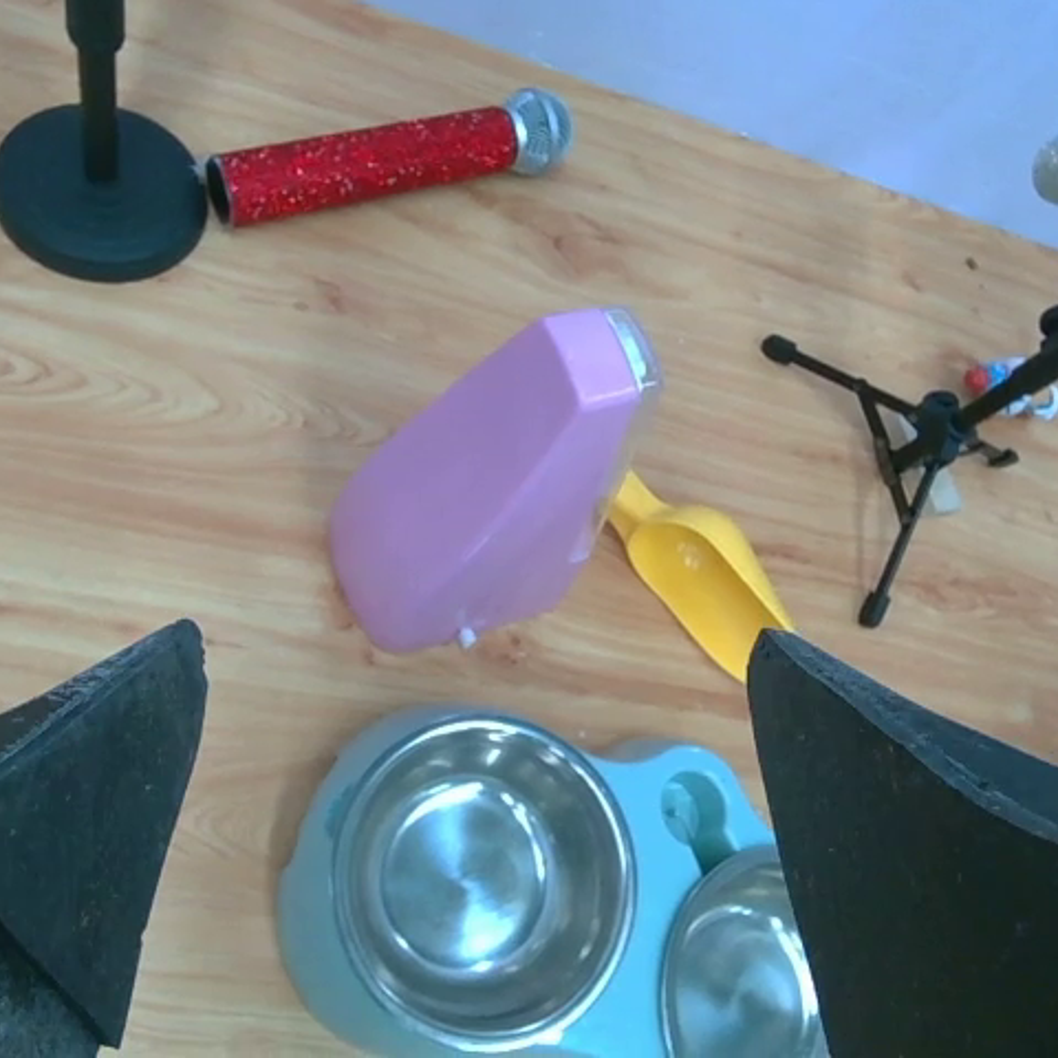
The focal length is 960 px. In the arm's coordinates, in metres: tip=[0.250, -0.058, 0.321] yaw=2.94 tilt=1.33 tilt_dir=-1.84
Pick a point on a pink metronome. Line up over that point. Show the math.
Pink metronome: at (477, 497)
Going straight down, the gripper lands at: (267, 859)
Offset right in the image: about 0.055 m
Offset up in the image: about 0.126 m
Image right, in the arm's axes = (cos(yaw), sin(yaw)) = (cos(2.94), sin(2.94)) = (-0.980, 0.200)
Image up, in the arm's axes = (-sin(yaw), cos(yaw)) = (-0.200, -0.980)
Move = offset right * image right + offset up * image up = 0.055 * (-0.980, 0.200) + 0.126 * (-0.200, -0.980) = (-0.079, -0.112) m
Goal = tip + move = (0.250, -0.058) + (-0.079, -0.112) = (0.171, -0.170) m
Length of the move = sqrt((-0.079)^2 + (-0.112)^2) = 0.137 m
Already lined up (within 0.02 m)? 0.137 >= 0.02, so no
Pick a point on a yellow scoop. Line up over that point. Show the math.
Yellow scoop: at (684, 541)
Going straight down, the gripper lands at: (267, 859)
Offset right in the image: about 0.192 m
Offset up in the image: about 0.163 m
Image right, in the arm's axes = (cos(yaw), sin(yaw)) = (cos(2.94), sin(2.94)) = (-0.980, 0.200)
Image up, in the arm's axes = (-sin(yaw), cos(yaw)) = (-0.200, -0.980)
Move = offset right * image right + offset up * image up = 0.192 * (-0.980, 0.200) + 0.163 * (-0.200, -0.980) = (-0.221, -0.121) m
Goal = tip + move = (0.250, -0.058) + (-0.221, -0.121) = (0.029, -0.179) m
Length of the move = sqrt((-0.221)^2 + (-0.121)^2) = 0.252 m
Already lined up (within 0.02 m)? 0.252 >= 0.02, so no
